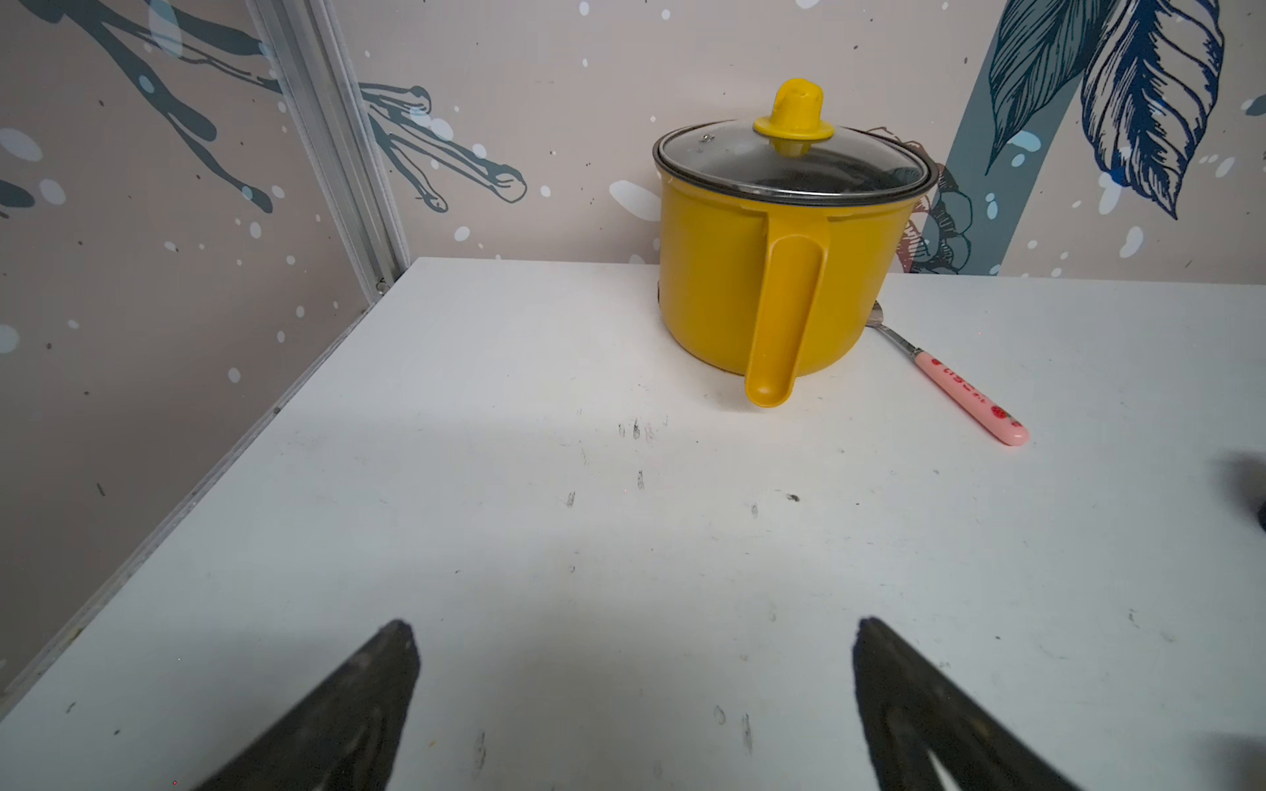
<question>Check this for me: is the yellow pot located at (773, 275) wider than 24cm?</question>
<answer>no</answer>
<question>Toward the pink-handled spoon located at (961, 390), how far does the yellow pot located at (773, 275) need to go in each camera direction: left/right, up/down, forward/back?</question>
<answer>right by 14.6cm, down by 5.4cm, forward by 7.1cm</answer>
